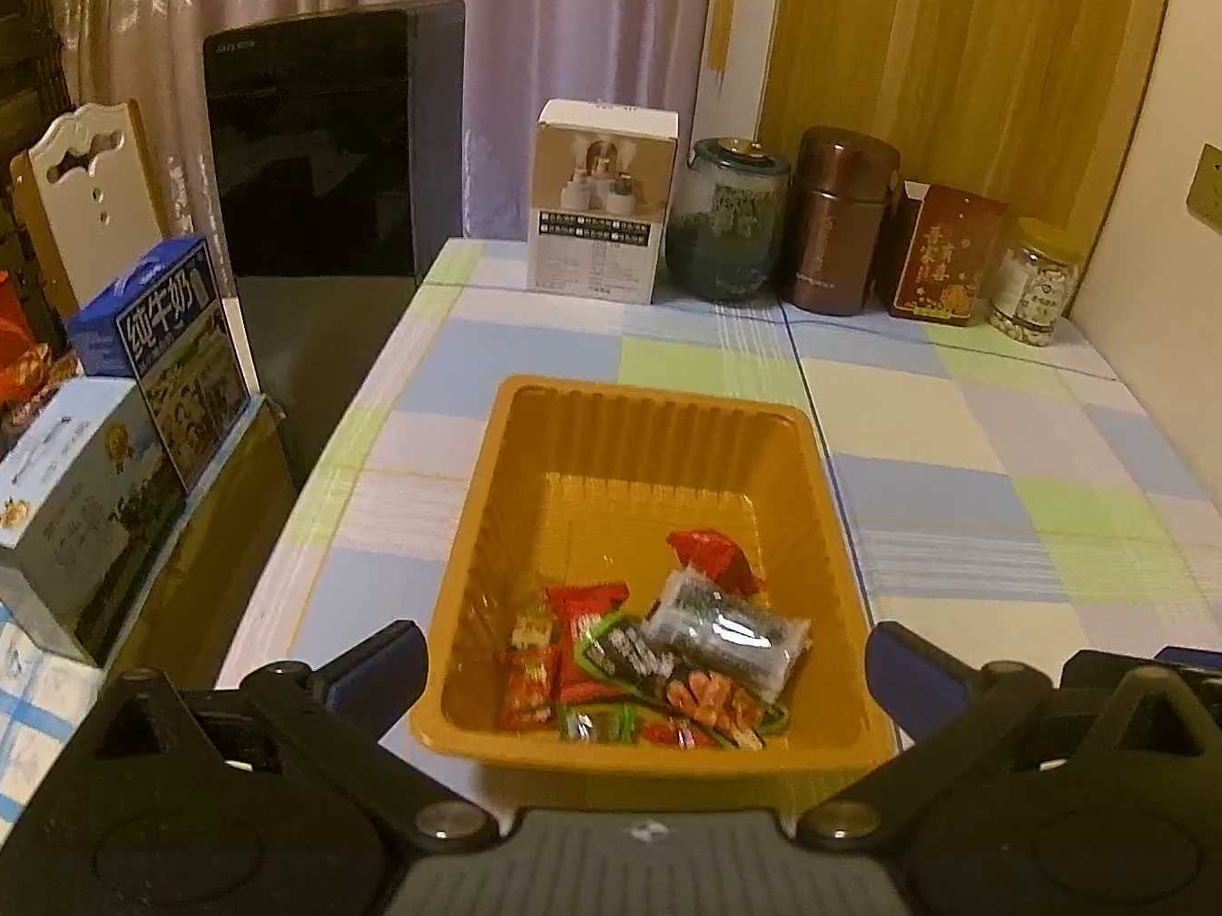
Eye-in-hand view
Prompt: If the brown canister were pushed directly toward the centre of the photo, which way would it move in the image, left or right?
Response: left

Prompt: From the camera's angle, does the yellow lid head right if it's pushed away from the brown canister?
Response: yes

Prompt: Which way should the camera turn, left or right, for the yellow lid to still be visible after whatever is at the centre of the current view has left the frame?
Response: right

